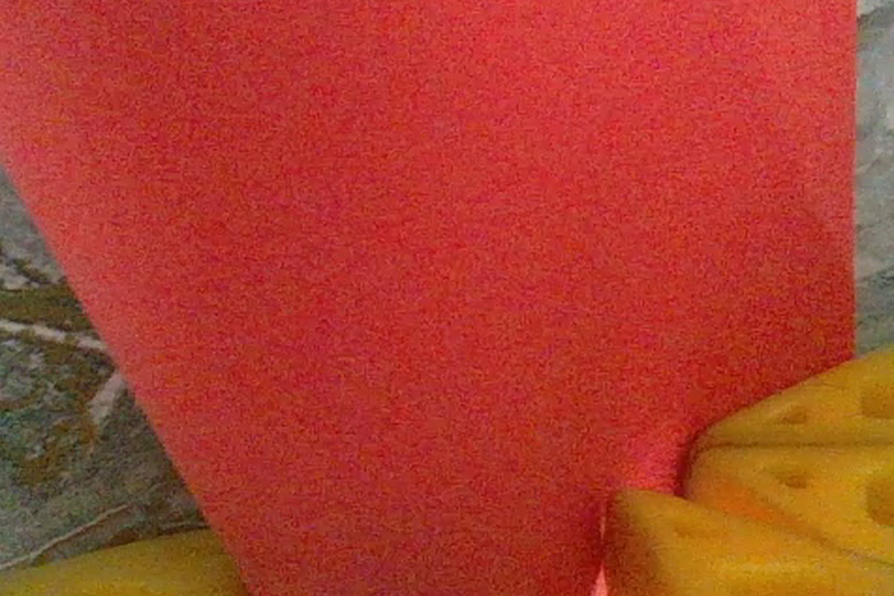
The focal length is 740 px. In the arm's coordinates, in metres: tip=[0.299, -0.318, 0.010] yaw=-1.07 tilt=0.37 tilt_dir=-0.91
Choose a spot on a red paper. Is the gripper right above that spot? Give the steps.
Red paper: pixel (423, 130)
Spot straight below the gripper: (440, 532)
Error right in the image: about -0.003 m
Error up in the image: about 0.052 m
Image right, in the arm's axes = (cos(yaw), sin(yaw)) = (cos(-1.07), sin(-1.07)) = (0.480, -0.877)
Image up, in the arm's axes = (-sin(yaw), cos(yaw)) = (0.877, 0.480)
Move = error right * image right + error up * image up = -0.003 * (0.480, -0.877) + 0.052 * (0.877, 0.480) = (0.044, 0.028) m
Target = tip + move = (0.299, -0.318) + (0.044, 0.028) = (0.343, -0.290) m
Length of the move = sqrt(0.044^2 + 0.028^2) = 0.052 m
Lined up (within 0.02 m)? 0.052 >= 0.02, so no
